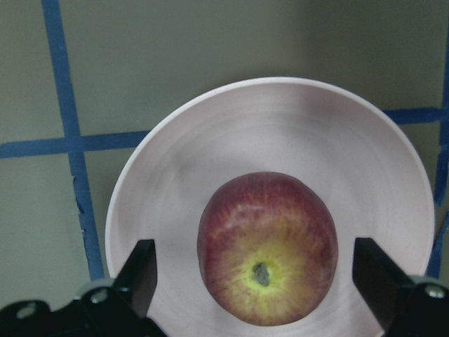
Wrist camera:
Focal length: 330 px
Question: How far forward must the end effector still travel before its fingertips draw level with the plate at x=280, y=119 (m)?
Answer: 0.050 metres

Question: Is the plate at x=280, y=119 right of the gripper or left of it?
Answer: Right

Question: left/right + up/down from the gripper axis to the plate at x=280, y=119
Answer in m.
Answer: 0.018 metres right, then 0.058 metres up

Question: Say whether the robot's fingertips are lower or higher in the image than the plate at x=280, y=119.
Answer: Lower

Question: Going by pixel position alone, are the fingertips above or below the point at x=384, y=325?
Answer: Above

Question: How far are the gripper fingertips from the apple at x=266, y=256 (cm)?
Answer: 1.2 centimetres

